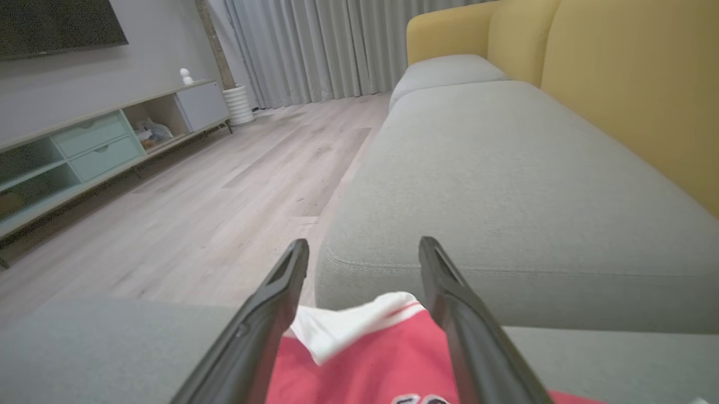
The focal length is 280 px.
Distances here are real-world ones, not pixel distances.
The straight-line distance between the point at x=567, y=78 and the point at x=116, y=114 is 232 cm.
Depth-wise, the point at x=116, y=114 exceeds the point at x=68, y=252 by 42 cm.
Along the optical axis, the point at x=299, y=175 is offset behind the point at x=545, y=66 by 49 cm.
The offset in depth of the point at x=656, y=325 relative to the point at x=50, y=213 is -138 cm.
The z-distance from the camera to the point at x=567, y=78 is 84 cm.
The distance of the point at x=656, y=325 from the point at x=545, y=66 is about 110 cm.
